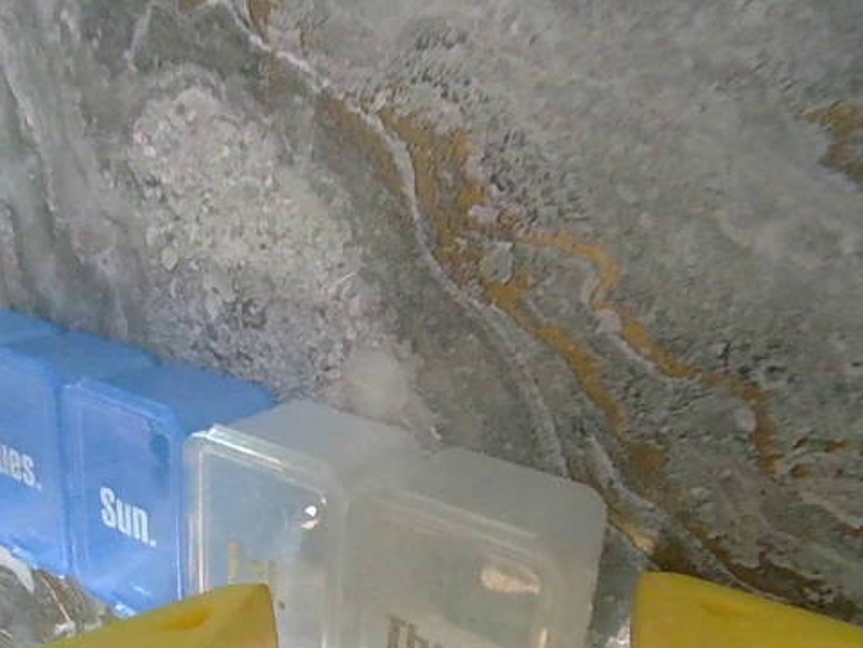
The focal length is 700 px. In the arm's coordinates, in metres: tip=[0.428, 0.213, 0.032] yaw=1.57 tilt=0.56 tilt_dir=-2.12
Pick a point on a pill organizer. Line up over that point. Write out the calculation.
Pill organizer: at (15, 381)
Where the gripper would land: (453, 610)
Offset right in the picture: about -0.077 m
Offset up in the picture: about 0.027 m
Picture right, in the arm's axes = (cos(yaw), sin(yaw)) = (cos(1.57), sin(1.57)) = (0.001, 1.000)
Picture up, in the arm's axes = (-sin(yaw), cos(yaw)) = (-1.000, 0.001)
Move = offset right * picture right + offset up * picture up = -0.077 * (0.001, 1.000) + 0.027 * (-1.000, 0.001) = (-0.027, -0.077) m
New position = tip + move = (0.428, 0.213) + (-0.027, -0.077) = (0.401, 0.136) m
Length of the move = sqrt((-0.027)^2 + (-0.077)^2) = 0.082 m
Lined up already (within 0.02 m)? 0.082 >= 0.02, so no
